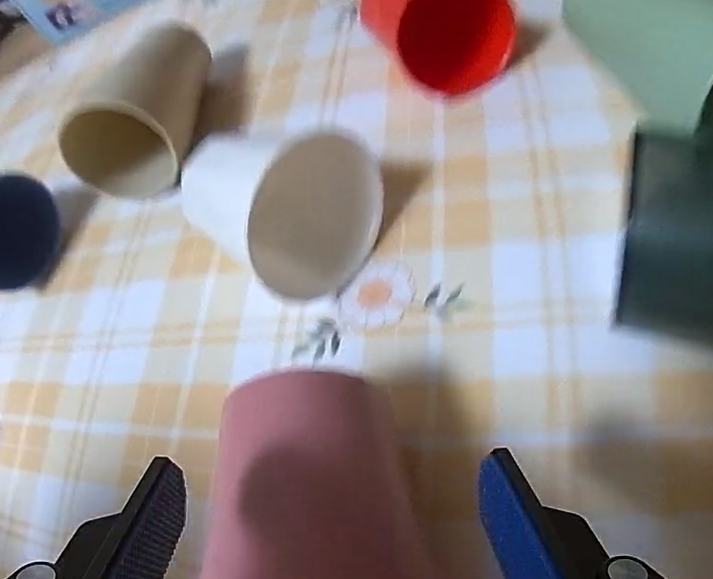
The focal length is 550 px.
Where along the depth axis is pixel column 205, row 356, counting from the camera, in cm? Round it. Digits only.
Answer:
23
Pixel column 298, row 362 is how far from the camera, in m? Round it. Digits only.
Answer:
0.21
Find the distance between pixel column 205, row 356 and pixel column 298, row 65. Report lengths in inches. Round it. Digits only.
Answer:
8
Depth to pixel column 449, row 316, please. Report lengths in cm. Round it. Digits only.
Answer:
20
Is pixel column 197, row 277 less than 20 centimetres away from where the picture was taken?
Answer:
no
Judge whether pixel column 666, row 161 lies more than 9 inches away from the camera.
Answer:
no
